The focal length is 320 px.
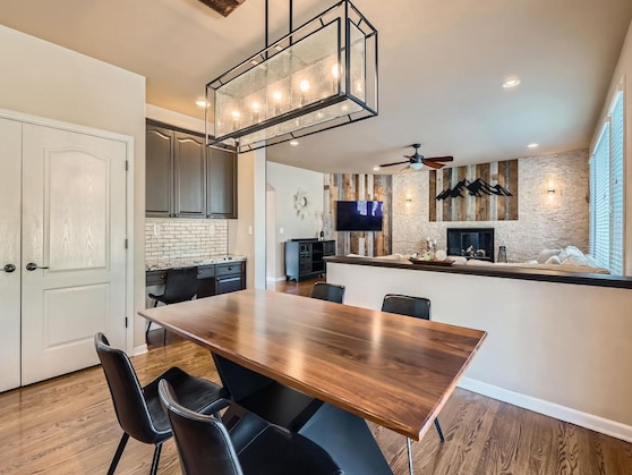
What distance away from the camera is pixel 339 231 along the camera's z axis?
27.7ft

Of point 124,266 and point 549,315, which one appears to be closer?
point 549,315

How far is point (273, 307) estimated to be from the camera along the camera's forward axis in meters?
2.01

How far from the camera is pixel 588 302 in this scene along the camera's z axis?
1.93m

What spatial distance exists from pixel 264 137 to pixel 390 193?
6.65 metres

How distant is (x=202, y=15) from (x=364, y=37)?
1.28 metres

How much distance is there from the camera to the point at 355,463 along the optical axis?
1.36 metres

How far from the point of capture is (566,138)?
16.3ft

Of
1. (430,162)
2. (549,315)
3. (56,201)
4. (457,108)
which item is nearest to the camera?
(549,315)

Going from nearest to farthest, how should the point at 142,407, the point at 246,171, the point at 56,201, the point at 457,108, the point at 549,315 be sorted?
the point at 142,407
the point at 549,315
the point at 56,201
the point at 457,108
the point at 246,171

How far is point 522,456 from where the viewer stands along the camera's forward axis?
1713mm

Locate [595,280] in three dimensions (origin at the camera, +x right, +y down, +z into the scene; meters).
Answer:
(1.71, 0.26, 1.86)

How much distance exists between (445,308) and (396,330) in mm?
1199

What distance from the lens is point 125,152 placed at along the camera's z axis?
309cm

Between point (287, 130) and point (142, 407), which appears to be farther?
point (287, 130)

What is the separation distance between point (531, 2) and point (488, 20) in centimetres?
27

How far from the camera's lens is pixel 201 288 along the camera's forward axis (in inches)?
148

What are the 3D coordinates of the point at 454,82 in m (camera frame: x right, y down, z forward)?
(1.40, -1.56, 3.09)

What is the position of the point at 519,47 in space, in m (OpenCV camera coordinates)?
(1.66, -1.55, 2.47)

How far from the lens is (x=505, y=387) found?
89.1 inches

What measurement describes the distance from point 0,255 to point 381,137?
4.57 metres

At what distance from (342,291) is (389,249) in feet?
20.7

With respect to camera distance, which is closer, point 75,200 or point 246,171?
point 75,200
